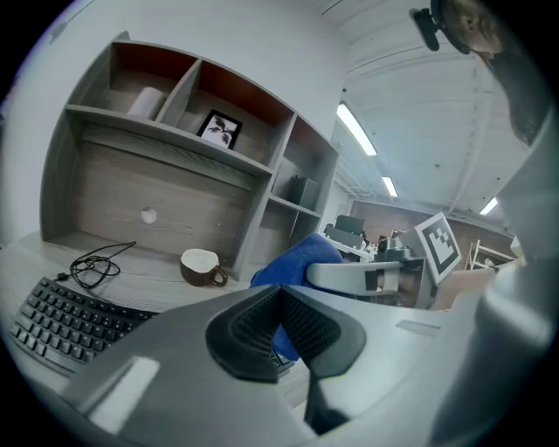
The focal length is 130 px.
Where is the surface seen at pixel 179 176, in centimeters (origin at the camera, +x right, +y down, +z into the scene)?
(-30.4, -13.6, 33.4)

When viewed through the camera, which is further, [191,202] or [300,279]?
[191,202]

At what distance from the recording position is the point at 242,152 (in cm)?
42.2

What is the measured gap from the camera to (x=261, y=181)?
1.317 ft

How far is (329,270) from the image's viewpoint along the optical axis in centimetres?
13.2

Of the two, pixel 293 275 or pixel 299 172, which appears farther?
pixel 299 172

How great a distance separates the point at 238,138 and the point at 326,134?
505 mm

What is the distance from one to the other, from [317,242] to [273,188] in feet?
1.281

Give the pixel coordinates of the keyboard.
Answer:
[62,319]

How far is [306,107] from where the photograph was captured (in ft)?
1.731

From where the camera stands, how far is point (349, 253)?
254.2 centimetres

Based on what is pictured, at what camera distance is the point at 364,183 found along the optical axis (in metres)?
4.133

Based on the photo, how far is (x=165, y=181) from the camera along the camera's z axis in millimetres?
315

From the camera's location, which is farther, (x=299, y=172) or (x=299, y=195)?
(x=299, y=172)

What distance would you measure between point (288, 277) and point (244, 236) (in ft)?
0.967

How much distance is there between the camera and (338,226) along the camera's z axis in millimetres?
2811

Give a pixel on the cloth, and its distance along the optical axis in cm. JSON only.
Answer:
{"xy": [293, 259], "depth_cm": 15.3}

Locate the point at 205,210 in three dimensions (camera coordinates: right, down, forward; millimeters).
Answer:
(-244, -34, 403)

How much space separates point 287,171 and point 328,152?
19.5cm
